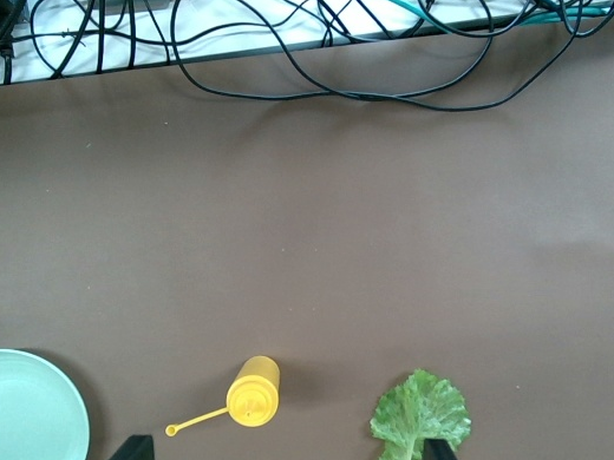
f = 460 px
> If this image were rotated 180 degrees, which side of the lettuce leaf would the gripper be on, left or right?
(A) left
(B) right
B
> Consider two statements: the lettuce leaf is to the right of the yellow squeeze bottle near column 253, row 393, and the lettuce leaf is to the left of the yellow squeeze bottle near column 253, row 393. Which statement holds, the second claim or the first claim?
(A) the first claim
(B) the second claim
A
